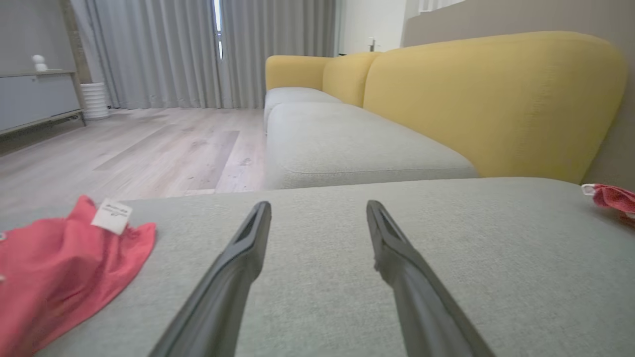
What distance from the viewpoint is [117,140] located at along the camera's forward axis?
6.038 ft

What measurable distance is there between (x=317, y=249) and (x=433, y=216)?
0.161m

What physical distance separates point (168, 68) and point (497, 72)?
11.918 feet

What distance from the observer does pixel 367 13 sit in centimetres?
217.0

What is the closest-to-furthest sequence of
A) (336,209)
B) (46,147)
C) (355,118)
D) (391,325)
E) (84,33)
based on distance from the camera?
(391,325)
(336,209)
(355,118)
(46,147)
(84,33)

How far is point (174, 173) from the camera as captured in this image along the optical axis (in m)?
1.333

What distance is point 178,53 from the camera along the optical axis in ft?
9.892

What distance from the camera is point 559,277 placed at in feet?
0.702

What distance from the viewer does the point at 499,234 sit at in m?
0.272

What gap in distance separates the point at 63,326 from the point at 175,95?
3.758 m

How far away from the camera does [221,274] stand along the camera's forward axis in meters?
0.067

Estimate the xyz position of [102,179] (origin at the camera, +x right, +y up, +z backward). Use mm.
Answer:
(-1117, 52, -1224)

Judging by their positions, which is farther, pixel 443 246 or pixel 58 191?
pixel 58 191

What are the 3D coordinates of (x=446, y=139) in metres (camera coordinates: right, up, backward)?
(0.442, 0.172, -0.823)

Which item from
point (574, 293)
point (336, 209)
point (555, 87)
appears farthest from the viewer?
point (555, 87)

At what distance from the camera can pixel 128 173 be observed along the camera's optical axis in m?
1.305

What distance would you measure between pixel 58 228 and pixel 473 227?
41.2cm

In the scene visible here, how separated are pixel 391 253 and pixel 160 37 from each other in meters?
3.928

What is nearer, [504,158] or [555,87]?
[555,87]

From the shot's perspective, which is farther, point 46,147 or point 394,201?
point 46,147

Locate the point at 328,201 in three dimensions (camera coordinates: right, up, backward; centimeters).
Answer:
(1.6, -1.7, -33.9)

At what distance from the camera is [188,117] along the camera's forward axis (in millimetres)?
2667

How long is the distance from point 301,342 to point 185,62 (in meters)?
3.777
